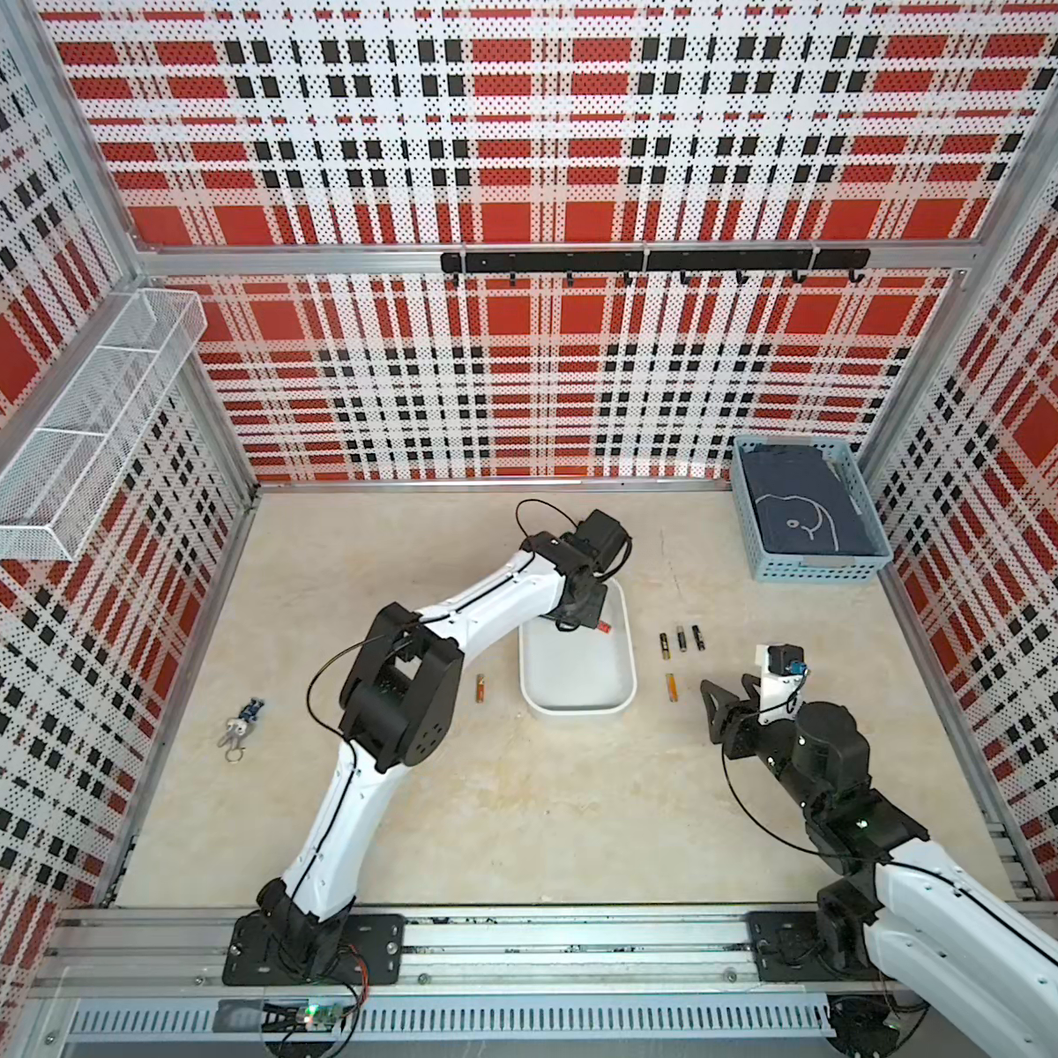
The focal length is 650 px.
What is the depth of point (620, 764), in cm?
89.7
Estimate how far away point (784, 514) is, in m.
1.079
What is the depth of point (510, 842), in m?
0.836
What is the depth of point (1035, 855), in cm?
85.7
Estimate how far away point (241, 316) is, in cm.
100.3
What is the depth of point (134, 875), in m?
0.811
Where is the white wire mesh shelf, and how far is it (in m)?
(44, 507), 0.693 m
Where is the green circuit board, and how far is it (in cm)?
(323, 1016), 69.9 cm
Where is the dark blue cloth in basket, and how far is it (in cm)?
(801, 504), 108.5 cm
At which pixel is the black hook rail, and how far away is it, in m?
(856, 260), 0.903 m
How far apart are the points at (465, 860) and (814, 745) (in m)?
0.453
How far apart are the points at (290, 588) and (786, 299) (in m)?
0.916
